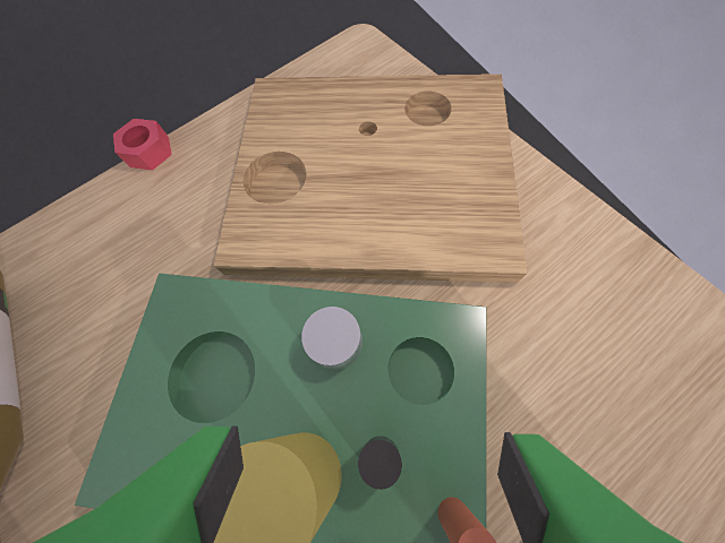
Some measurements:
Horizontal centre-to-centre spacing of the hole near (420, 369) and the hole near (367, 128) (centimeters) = 17
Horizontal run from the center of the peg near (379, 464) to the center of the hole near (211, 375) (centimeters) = 10
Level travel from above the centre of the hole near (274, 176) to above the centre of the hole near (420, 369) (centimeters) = 16
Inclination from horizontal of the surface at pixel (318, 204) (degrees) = 0
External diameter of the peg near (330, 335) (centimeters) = 3
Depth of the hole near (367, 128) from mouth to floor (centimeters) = 1
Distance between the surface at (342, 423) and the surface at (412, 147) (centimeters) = 18
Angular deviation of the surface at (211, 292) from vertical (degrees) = 90
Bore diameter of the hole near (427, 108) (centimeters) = 3
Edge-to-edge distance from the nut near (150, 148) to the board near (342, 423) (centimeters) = 10
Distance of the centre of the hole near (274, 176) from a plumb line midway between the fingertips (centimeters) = 17
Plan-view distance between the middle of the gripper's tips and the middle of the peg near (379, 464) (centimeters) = 1
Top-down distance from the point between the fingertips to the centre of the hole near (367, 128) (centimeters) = 19
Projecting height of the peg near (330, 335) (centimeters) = 2
